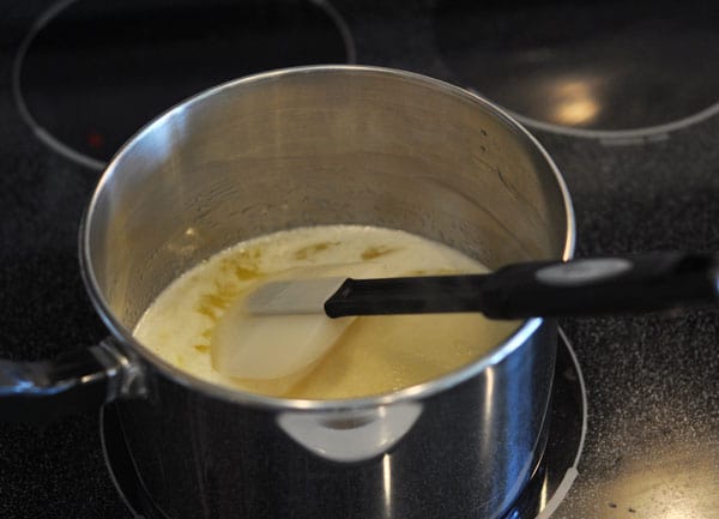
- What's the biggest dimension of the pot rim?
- Around 15.8cm, longest side.
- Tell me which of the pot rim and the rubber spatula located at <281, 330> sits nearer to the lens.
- The pot rim.
